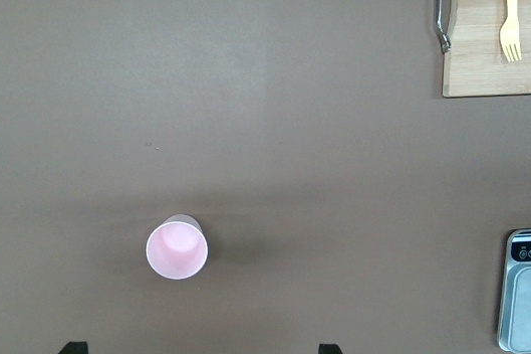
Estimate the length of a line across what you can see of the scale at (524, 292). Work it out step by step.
True size: about 19.9 cm
Opposite edges: (522, 229), (522, 353)
Size in pixels = 353 - 229 = 124 px
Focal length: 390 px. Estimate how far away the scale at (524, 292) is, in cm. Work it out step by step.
Distance = focal length * true size / size in pixels = 390 * 19.9 / 124 = 62.6 cm
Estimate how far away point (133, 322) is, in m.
0.592
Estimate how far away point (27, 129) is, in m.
0.524
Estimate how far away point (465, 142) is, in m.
0.563
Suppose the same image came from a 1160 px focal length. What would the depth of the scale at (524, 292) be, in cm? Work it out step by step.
Distance = focal length * true size / size in pixels = 1160 * 19.9 / 124 = 186.2 cm
